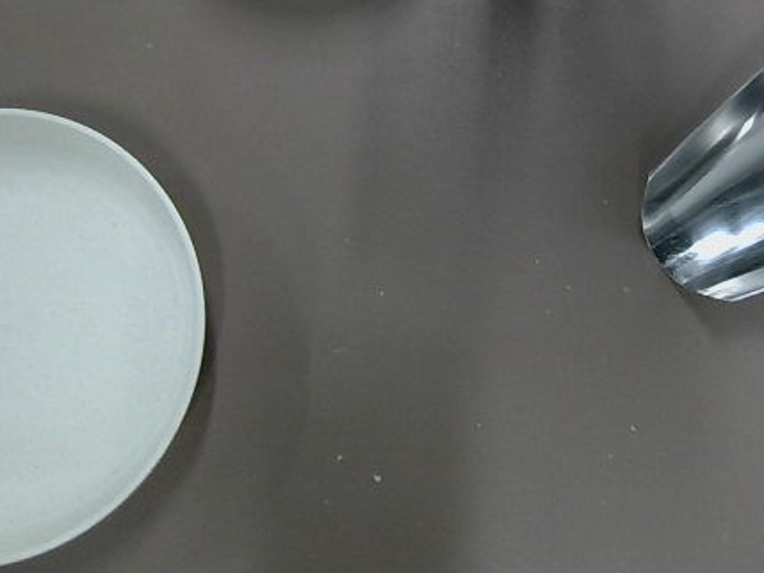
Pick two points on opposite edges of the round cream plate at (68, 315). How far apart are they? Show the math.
Real size ≈ 18.5 cm
Edge pixels: (66, 121), (66, 540)
Apparent size = 540 − 121 = 419 px
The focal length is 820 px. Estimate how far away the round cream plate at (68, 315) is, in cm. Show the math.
Distance from the camera = focal length × real size ÷ apparent size = 820 × 18.5 ÷ 419 = 36.2 cm
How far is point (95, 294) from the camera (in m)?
0.387
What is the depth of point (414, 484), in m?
0.371
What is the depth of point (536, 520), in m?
0.368
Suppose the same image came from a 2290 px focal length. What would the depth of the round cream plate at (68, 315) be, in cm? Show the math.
Distance from the camera = focal length × real size ÷ apparent size = 2290 × 18.5 ÷ 419 = 101.1 cm
